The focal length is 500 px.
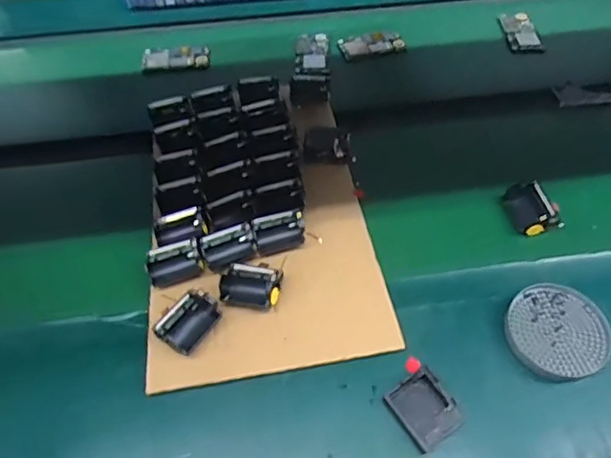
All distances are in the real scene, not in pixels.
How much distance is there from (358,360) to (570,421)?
23.6 centimetres

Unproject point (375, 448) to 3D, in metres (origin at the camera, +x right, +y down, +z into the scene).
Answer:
(0.076, 0.236, 0.536)

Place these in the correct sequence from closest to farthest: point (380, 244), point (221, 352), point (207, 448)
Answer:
point (207, 448)
point (221, 352)
point (380, 244)

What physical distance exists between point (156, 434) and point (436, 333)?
0.337 meters

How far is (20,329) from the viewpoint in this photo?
1.956 feet

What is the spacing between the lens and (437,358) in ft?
1.894

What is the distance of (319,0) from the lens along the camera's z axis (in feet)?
3.836

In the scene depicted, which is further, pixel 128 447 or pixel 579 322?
pixel 579 322

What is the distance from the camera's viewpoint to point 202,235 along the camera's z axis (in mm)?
673

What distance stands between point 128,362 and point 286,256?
0.762 feet

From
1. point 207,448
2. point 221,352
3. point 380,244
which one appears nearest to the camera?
point 207,448

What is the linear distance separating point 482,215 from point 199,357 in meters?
0.429

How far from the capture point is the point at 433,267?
26.13 inches

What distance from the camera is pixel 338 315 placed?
0.616 meters

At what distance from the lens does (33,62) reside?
100.3 cm

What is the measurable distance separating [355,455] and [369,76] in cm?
62.9

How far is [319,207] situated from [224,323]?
0.223m

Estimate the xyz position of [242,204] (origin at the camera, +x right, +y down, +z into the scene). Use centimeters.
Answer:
(-8.8, -3.4, 70.0)

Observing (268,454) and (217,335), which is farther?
(217,335)

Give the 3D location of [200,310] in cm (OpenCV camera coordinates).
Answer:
(-12.6, 9.9, 60.0)

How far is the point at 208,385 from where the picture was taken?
1.841ft

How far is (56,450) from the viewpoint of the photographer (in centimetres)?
54.3
